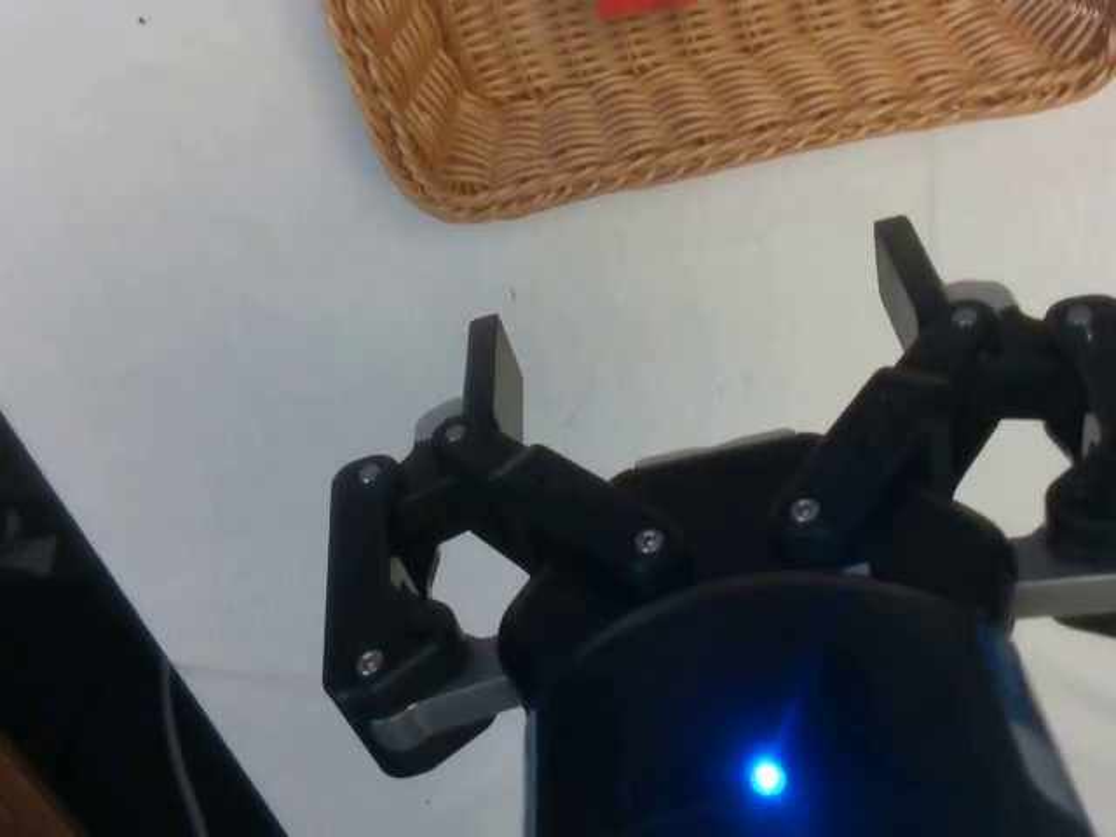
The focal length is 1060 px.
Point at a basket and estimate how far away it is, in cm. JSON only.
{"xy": [510, 108], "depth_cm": 46.4}
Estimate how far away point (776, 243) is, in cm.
52.2
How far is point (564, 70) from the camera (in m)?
0.457
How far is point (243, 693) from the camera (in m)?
0.742
